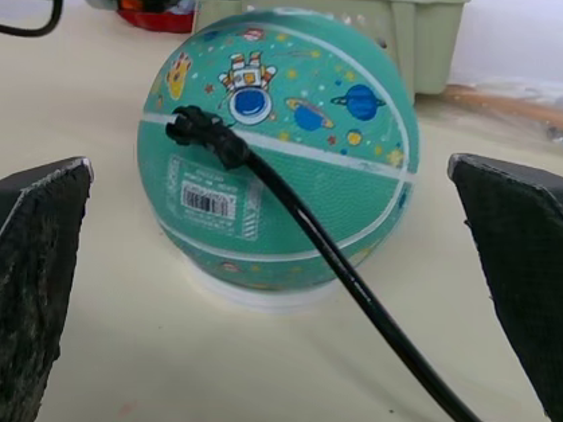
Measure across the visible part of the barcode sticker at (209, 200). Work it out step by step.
Physical span ≈ 3.0 cm
Edges: (182, 193), (235, 208)
Span in the image = √((235 - 182)² + (208 - 193)²) = 55 px
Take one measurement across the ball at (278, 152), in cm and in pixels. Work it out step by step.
Physical span ≈ 16.1 cm
Edges: (278, 10), (278, 290)
Span in the image = 290 - 10 = 280 px
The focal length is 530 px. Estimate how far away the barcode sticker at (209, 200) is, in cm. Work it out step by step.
Distance from the camera = focal length · physical span / span in the image = 530 · 3.0 / 55 = 28.9 cm
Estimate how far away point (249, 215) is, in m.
0.268
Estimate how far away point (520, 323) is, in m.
0.078
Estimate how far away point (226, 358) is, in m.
0.276
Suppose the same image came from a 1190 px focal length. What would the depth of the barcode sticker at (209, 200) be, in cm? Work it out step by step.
Distance from the camera = focal length · physical span / span in the image = 1190 · 3.0 / 55 = 64.9 cm
